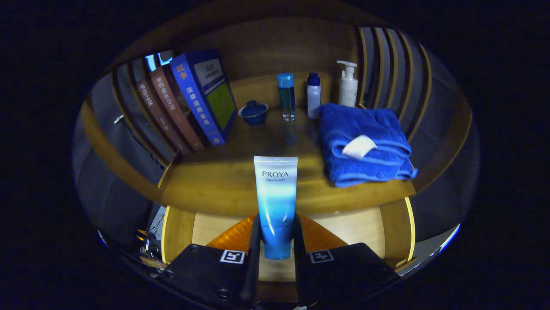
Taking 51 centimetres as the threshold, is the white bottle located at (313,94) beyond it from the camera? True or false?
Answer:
False
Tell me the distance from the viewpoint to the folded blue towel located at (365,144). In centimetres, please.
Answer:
17.7 centimetres
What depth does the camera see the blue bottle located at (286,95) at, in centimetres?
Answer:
29.6 centimetres
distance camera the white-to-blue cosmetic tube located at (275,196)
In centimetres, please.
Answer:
12.7 centimetres
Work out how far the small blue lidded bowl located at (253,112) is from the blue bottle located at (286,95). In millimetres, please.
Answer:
94 millimetres
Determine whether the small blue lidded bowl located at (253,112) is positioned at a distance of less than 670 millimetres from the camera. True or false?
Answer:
True
